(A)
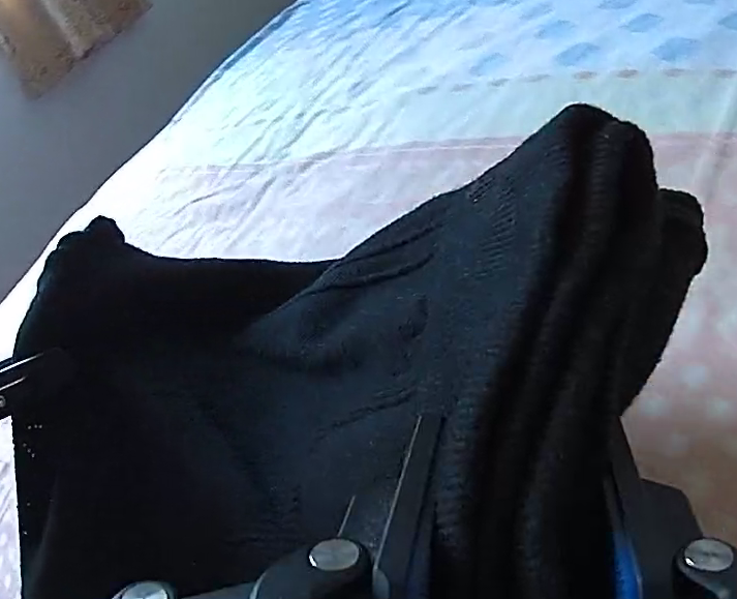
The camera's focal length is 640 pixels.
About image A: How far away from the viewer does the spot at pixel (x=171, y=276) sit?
The depth is 22.8 cm.
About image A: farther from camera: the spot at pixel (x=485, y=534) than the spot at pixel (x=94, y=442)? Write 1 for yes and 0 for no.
0
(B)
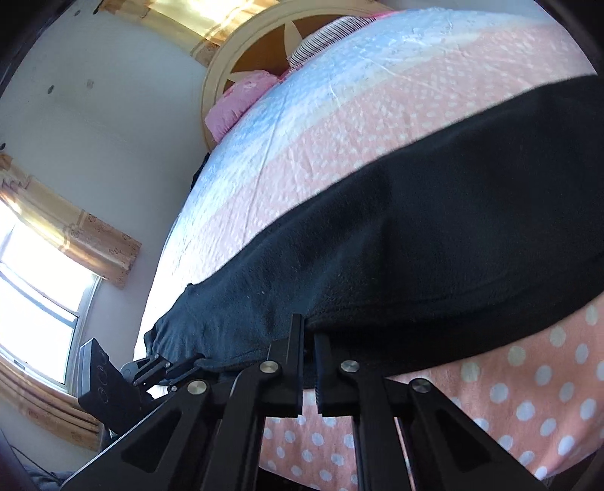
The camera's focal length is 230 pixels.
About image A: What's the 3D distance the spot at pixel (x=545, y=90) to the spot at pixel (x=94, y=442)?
Roughly 34.7 cm in a straight line.
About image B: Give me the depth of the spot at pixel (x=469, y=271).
Looks like 8.8 cm.
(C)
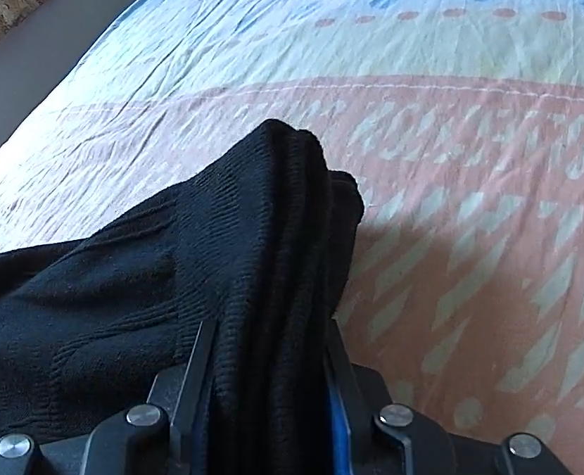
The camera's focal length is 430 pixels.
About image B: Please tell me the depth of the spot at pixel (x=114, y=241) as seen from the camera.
Estimated at 127.1 cm.
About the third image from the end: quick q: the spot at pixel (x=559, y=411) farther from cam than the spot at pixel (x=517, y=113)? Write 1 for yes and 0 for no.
0
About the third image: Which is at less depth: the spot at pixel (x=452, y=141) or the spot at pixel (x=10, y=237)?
The spot at pixel (x=452, y=141), I think.
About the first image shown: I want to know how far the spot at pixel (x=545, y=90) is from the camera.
40.3 cm or so.
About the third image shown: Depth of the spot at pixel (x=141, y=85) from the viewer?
Roughly 38.4 cm.
